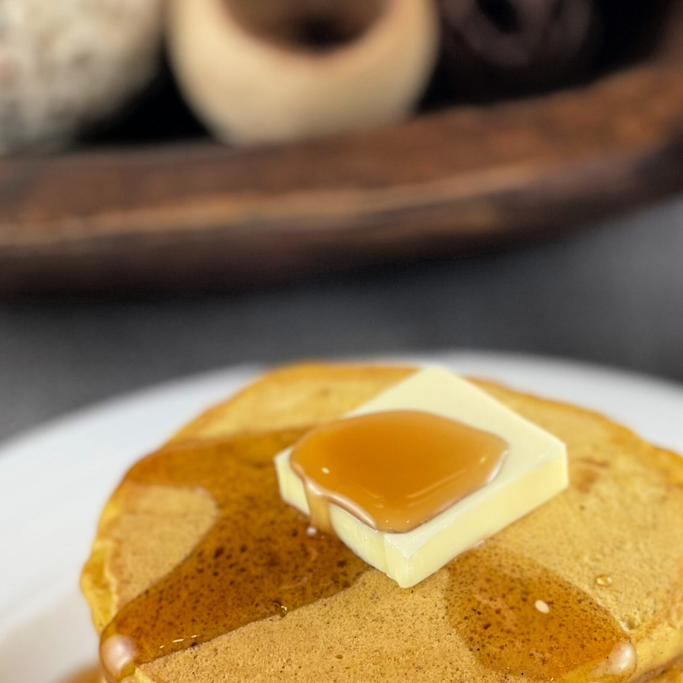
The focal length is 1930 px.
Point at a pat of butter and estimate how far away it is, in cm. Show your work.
Pixel: (474, 510)
Edges: (333, 530), (550, 433)
Span in pixels = √((550 − 333)² + (530 − 433)²) = 238 px
True span ≈ 3.9 cm
Depth = focal length × true span / span in pixels = 1930 × 3.9 / 238 = 31.6 cm
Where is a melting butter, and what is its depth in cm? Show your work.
Pixel: (423, 474)
Edges: (282, 495), (566, 453)
Span in pixels = √((566 − 282)² + (495 − 453)²) = 287 px
True span ≈ 4.7 cm
Depth = focal length × true span / span in pixels = 1930 × 4.7 / 287 = 31.6 cm
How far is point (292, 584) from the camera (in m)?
0.306
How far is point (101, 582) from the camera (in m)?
0.312
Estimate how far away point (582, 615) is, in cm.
30.1
